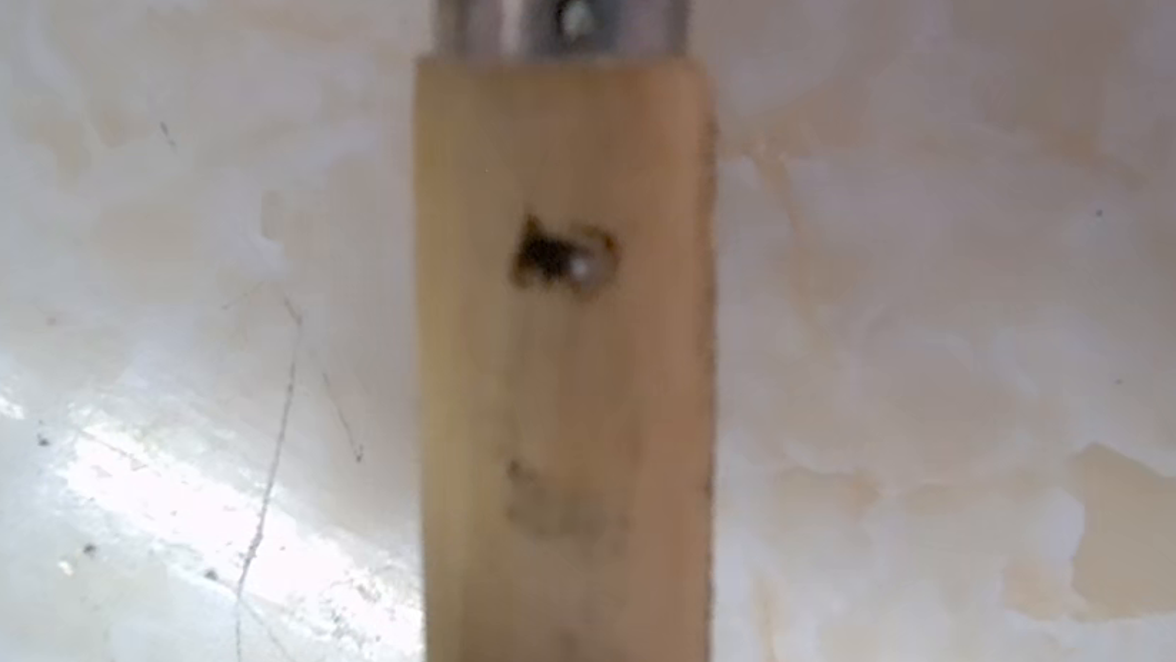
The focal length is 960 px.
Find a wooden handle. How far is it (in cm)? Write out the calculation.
Location: (590, 506)
Edge pixels: (428, 652), (706, 649)
Apparent size = sqrt((706 - 428)^2 + (652 - 649)^2) = 278 px
Actual size ≈ 2.1 cm
Depth = focal length * actual size / apparent size = 960 * 2.1 / 278 = 7.3 cm
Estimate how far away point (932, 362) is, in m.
0.153
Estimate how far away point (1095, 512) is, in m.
0.162
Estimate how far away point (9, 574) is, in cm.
14.1
